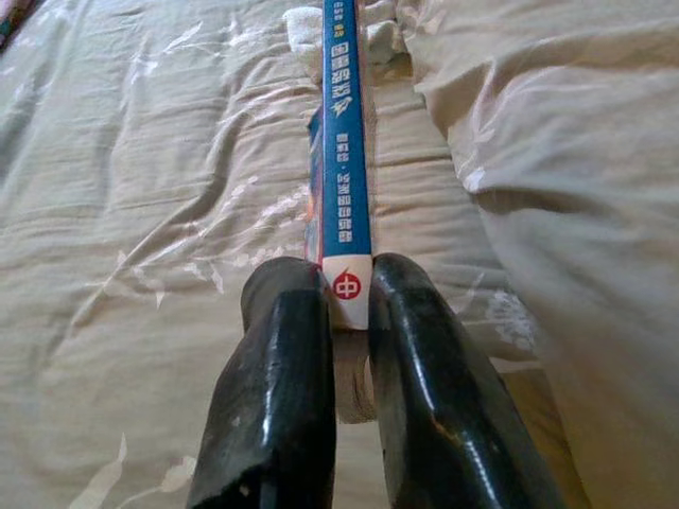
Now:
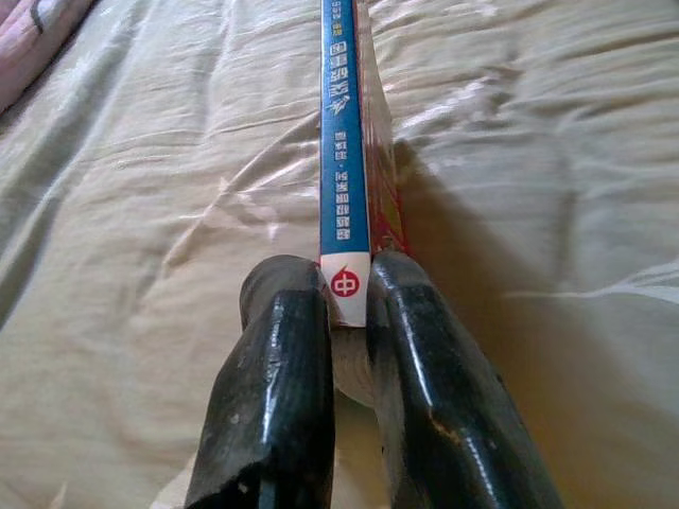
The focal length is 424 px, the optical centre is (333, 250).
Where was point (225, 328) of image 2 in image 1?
[121, 378]
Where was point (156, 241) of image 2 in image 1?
[63, 305]
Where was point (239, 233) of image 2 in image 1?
[133, 301]
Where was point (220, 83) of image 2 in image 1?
[120, 159]
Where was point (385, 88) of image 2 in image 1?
[252, 179]
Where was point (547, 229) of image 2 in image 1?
hidden
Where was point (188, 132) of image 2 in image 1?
[91, 205]
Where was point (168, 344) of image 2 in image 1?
[75, 392]
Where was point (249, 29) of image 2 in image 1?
[146, 110]
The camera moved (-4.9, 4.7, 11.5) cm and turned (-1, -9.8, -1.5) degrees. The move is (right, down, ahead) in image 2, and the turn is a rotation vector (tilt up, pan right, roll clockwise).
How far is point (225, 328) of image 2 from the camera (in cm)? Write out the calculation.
Match in image 1: (121, 378)
Lens distortion: small
Without the rotation = (121, 378) rotated by (1, 9.8, 1.5) degrees = (203, 357)
Shift in y = 357 − 328 = 29 px
Pixels from centre = 357 − 250 = 107 px
Depth = (focal length × move down − pixels from centre × move ahead) ÷ shift = (424 × 4.7 − 107 × 11.5) ÷ 29 = (1992.8 − 1230.5) ÷ 29 = 762.3 ÷ 29 = 26.3 cm
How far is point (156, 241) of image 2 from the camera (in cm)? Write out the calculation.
Match in image 1: (63, 305)
Lens distortion: small
Without the rotation = (63, 305) rotated by (1, 9.8, 1.5) degrees = (155, 288)
Shift in y = 288 − 241 = 47 px
Pixels from centre = 288 − 250 = 38 px
Depth = (focal length × move down − pixels from centre × move ahead) ÷ shift = (424 × 4.7 − 38 × 11.5) ÷ 47 = (1992.8 − 437) ÷ 47 = 1555.8 ÷ 47 = 33.1 cm
